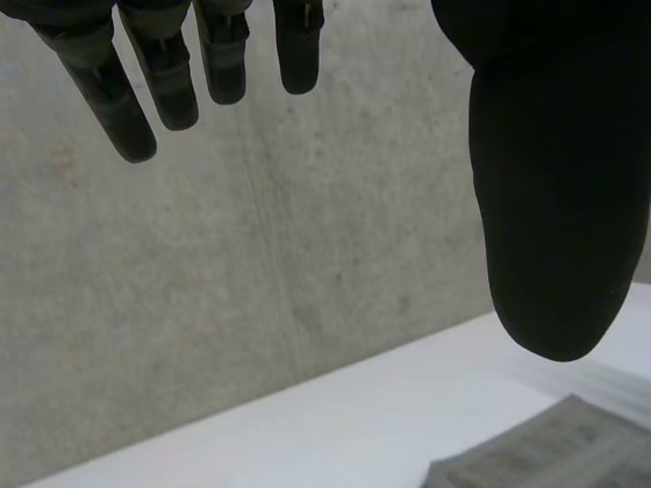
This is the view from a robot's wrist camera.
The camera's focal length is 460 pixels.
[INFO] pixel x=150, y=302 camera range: 64 cm
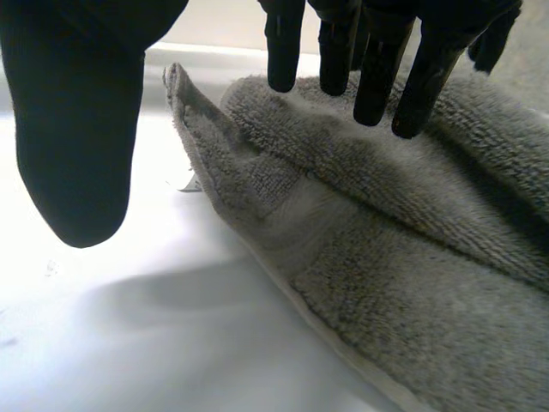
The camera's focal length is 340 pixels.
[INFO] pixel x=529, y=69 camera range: 62 cm
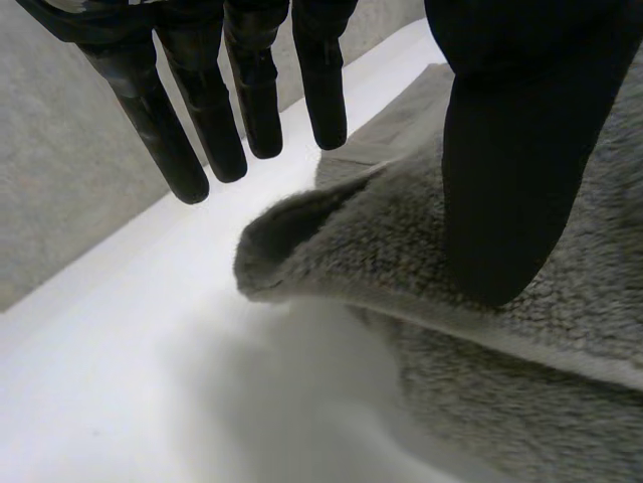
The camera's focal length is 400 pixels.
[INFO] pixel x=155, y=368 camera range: 26 cm
